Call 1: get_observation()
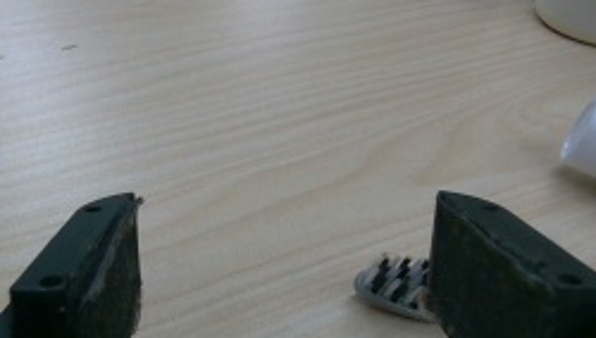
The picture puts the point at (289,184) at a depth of 187 millimeters.
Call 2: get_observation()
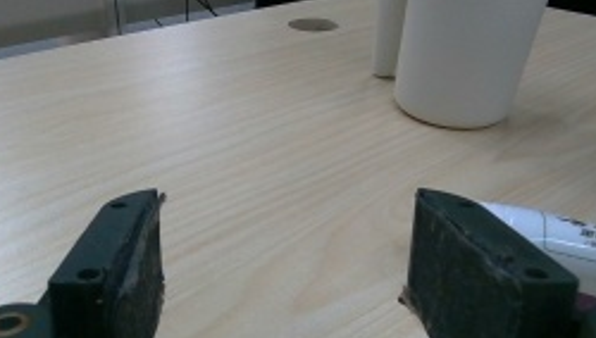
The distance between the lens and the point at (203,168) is 264 millimeters.
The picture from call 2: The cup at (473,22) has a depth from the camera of 280 millimeters.
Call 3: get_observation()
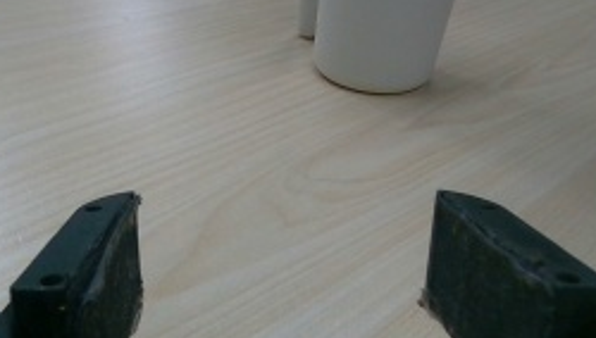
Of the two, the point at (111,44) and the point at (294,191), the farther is the point at (111,44).
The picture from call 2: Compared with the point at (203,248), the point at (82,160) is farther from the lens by 56 millimeters.
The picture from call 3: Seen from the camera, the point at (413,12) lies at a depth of 267 millimeters.
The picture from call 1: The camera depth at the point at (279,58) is 260 millimeters.
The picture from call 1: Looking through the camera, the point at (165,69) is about 239 millimeters away.
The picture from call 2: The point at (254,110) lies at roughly 329 millimeters from the camera.
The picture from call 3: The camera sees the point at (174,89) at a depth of 281 millimeters.
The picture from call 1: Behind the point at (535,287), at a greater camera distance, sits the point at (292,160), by 123 millimeters.
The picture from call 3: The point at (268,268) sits 176 millimeters from the camera.
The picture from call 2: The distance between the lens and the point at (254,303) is 184 millimeters.
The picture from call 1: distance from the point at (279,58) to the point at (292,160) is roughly 81 millimeters
